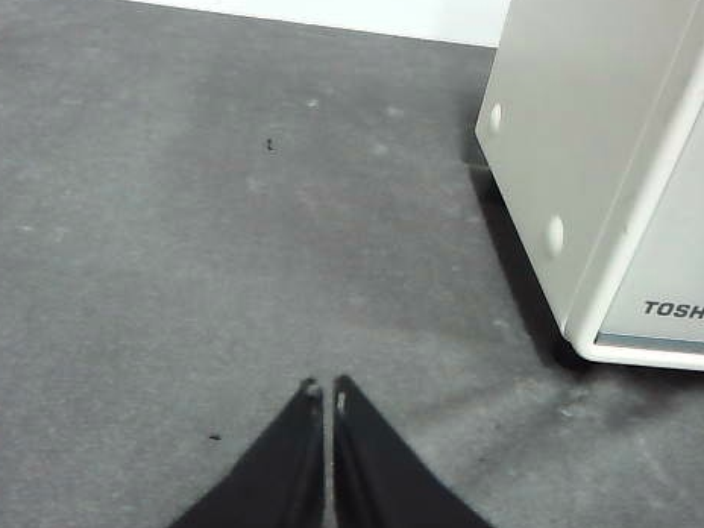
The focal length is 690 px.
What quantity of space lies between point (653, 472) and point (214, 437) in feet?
0.547

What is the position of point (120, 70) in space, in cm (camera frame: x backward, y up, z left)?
(-50.4, 14.4, 17.2)

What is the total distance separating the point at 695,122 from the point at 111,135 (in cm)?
32.9

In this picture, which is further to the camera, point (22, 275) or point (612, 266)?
point (22, 275)

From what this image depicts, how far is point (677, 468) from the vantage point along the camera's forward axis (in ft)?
0.906

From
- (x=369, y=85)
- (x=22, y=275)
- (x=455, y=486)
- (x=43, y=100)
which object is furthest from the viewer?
(x=369, y=85)

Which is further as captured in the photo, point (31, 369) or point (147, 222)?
point (147, 222)

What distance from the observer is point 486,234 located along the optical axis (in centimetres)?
39.4

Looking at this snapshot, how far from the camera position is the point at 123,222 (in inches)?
13.81

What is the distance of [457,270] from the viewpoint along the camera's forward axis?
361 millimetres

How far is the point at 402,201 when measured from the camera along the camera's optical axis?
41.1cm

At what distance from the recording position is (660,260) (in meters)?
0.256

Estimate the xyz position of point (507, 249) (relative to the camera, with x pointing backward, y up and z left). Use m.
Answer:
(-0.384, 0.008, -0.086)

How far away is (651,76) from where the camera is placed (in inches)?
9.21

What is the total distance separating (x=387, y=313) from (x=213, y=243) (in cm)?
9.6

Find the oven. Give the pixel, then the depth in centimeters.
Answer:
[653, 126], 23.3 centimeters

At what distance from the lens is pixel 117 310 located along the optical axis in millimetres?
298

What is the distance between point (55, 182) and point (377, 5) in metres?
0.393
